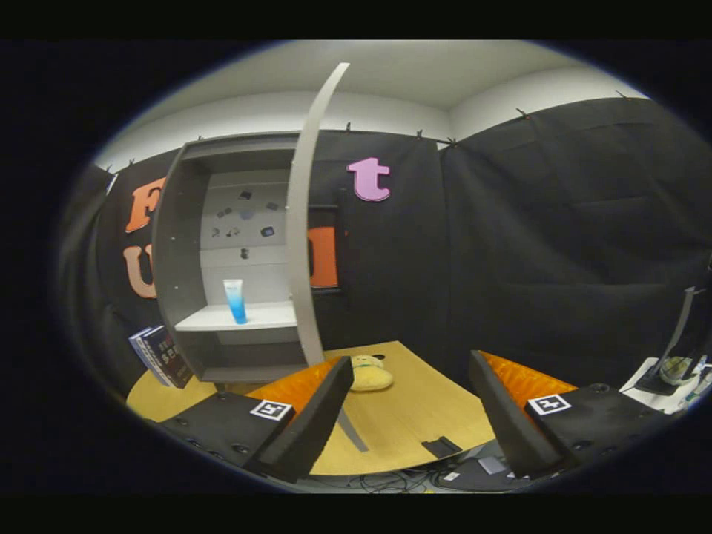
deeper of the spot at pixel column 544, row 196 and the wooden table at column 403, row 423: The spot at pixel column 544, row 196
the spot at pixel column 537, row 264 to the wooden table at column 403, row 423 dist: 84.9 cm
nearer item, the spot at pixel column 297, row 407 vs the spot at pixel column 495, row 246: The spot at pixel column 297, row 407
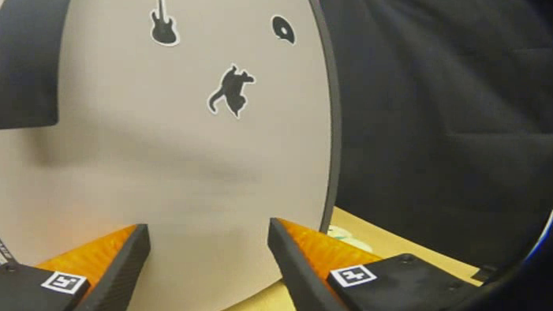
the spot at pixel column 391, row 81 to the spot at pixel column 353, row 189 dist: 58.6 cm
nearer item, the spot at pixel column 386, row 240 vs the spot at pixel column 353, row 189: The spot at pixel column 386, row 240
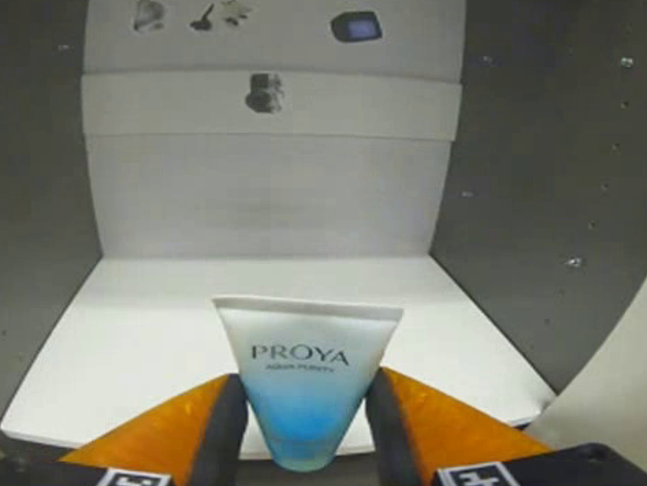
the spot at pixel column 21, row 407 to the white back panel at column 274, row 169 dist: 35.1 cm
nearer item, the spot at pixel column 149, row 405 vs the white back panel at column 274, row 169: The spot at pixel column 149, row 405
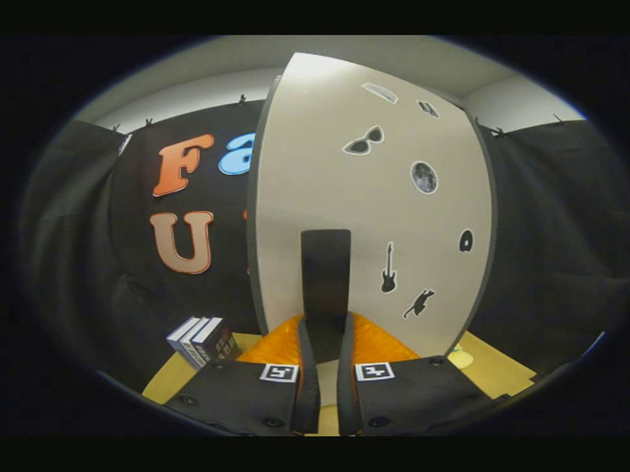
the spot at pixel column 240, row 335 to the spot at pixel column 501, row 232 dist: 136.5 cm
